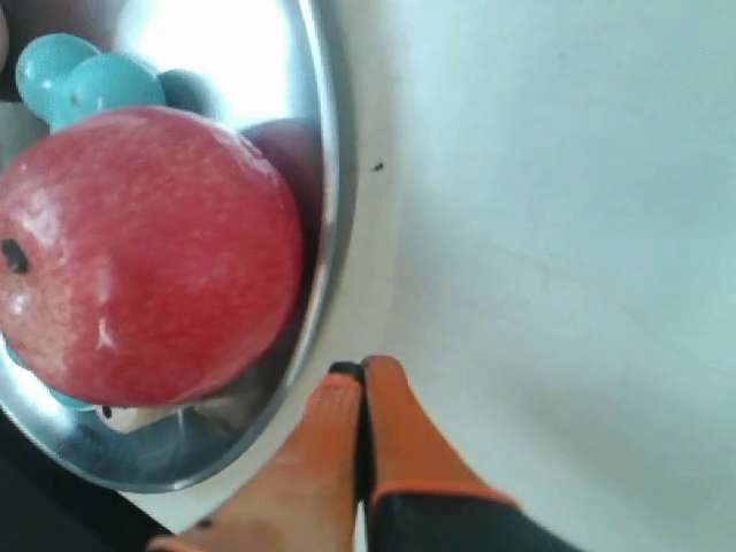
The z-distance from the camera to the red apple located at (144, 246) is 119mm.
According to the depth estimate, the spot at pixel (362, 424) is 93mm from the camera.
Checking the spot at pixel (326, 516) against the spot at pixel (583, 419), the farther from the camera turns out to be the spot at pixel (583, 419).
